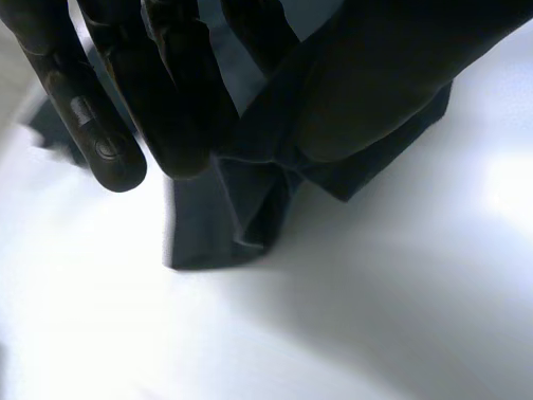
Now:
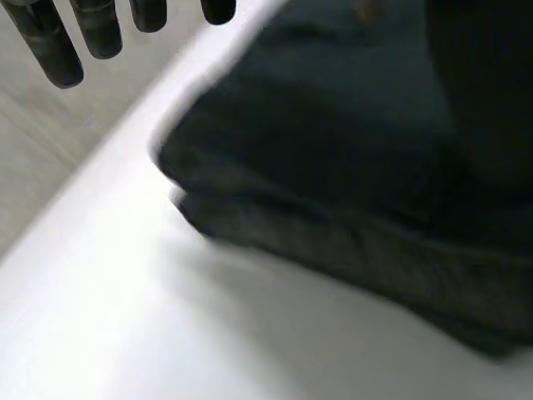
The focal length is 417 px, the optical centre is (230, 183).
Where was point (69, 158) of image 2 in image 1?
[20, 84]
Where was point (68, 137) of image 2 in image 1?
[15, 67]
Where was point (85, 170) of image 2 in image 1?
[35, 92]
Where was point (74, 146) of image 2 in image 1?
[22, 74]
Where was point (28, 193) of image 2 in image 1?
out of view
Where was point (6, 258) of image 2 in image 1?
out of view
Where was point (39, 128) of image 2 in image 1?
out of view
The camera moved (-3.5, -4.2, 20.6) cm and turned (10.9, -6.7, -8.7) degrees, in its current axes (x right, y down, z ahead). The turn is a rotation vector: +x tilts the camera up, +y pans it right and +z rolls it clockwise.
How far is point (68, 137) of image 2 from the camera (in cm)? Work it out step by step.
In image 1: (15, 67)
Lens distortion: small
With the camera's turn undone = (15, 67) rotated by (-10.9, 6.7, 8.7) degrees = (92, 128)
Shift in x = 92 - 68 = 24 px
Pixels from centre = 92 - 230 = -138 px
Depth = (focal length × move right - pixels from centre × move ahead) / shift = (417 × (-3.5) - (-138) × 20.6) / 24 = (-1459.5 - (-2842.8)) / 24 = 1383.3 / 24 = 57.6 cm
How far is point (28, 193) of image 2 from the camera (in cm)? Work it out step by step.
In image 1: out of view, so can't triangulate
Depth by eye ≈ 55.8 cm
